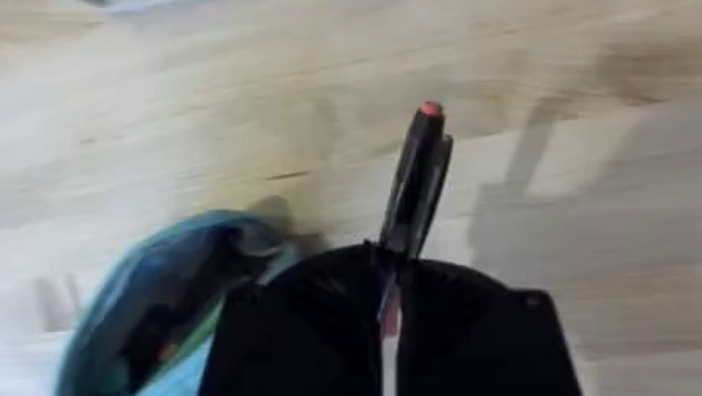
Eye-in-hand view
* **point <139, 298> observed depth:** 14.7 inches
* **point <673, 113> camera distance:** 12.0 inches
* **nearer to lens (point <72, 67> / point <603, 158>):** point <603, 158>
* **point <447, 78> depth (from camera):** 13.9 inches
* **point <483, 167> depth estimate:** 13.6 inches
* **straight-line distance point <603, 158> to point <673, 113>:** 1.7 inches
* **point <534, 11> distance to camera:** 13.1 inches
